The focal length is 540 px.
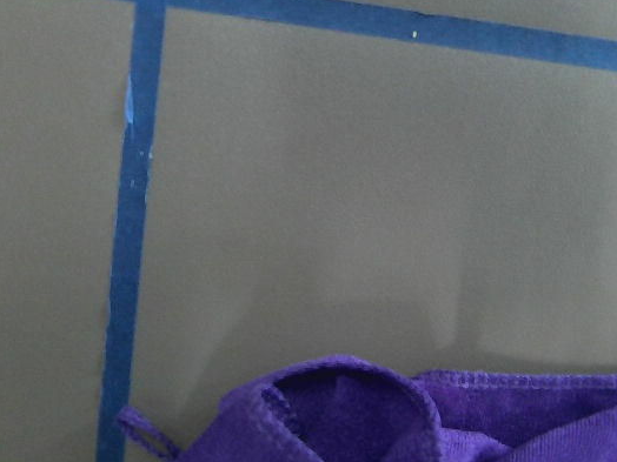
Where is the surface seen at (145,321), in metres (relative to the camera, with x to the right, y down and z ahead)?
(-0.057, 0.032, 0.195)

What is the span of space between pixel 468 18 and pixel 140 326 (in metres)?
0.16

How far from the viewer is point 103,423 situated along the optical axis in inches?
7.81

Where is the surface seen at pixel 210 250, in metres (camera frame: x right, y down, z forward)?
(-0.034, 0.007, 0.192)

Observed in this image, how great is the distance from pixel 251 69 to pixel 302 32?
0.84 inches

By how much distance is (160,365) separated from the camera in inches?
7.74

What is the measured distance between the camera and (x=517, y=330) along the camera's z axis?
7.73 inches

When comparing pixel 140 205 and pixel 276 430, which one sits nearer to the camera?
pixel 276 430

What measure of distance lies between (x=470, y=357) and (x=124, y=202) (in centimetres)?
13.5

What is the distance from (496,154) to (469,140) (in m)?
0.01

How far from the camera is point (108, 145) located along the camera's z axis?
18.8cm

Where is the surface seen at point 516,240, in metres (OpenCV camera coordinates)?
(0.075, 0.003, 0.193)

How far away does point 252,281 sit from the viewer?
19.3 cm

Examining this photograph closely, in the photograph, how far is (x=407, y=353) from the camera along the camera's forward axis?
0.20m

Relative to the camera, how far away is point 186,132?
188 mm

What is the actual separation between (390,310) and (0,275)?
0.14m

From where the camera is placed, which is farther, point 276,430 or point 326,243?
point 326,243

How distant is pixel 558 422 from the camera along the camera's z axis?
19.1 centimetres

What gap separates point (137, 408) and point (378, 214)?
0.364 feet

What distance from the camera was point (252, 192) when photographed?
190 mm
